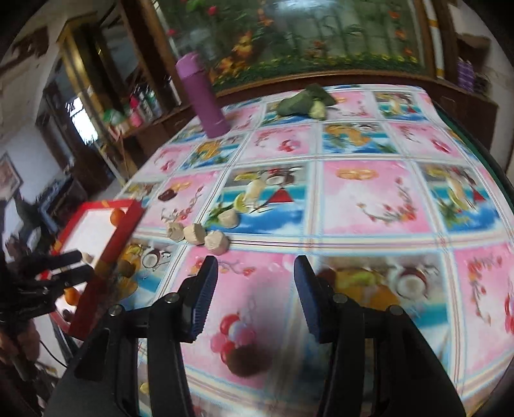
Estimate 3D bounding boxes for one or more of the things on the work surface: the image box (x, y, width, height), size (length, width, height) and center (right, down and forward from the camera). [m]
- beige cork piece: [205, 231, 24, 24]; [0.022, 0.021, 0.018]; [-0.042, 0.039, 0.205] m

